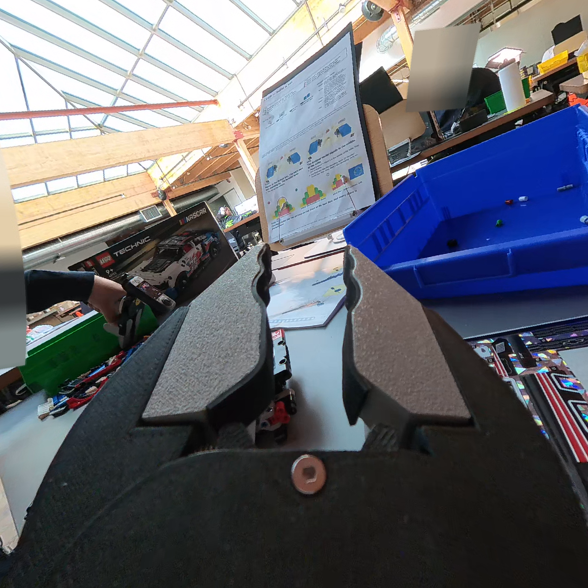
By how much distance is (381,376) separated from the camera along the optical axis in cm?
7.2

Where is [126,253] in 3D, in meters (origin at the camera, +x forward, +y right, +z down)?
(0.928, -0.522, -0.135)

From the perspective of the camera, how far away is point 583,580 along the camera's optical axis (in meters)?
0.043

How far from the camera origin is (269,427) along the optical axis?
0.232m

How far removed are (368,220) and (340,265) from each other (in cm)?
19.1

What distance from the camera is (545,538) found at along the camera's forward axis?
47 millimetres

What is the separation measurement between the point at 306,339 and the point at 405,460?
301mm

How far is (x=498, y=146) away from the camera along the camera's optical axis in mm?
392

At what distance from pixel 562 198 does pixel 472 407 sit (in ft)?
1.469

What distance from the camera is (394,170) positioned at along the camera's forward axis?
160.7 centimetres

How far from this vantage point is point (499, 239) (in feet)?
1.111

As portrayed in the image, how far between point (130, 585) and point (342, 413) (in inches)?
7.83

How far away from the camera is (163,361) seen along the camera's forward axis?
0.256ft

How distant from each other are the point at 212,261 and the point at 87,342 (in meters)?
0.411

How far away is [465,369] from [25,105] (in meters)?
7.377

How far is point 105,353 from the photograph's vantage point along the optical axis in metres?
0.757

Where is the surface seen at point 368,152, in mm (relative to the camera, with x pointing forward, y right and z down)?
(540, 147, -281)

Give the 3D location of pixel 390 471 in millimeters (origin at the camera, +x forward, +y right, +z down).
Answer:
(52, 17, 30)
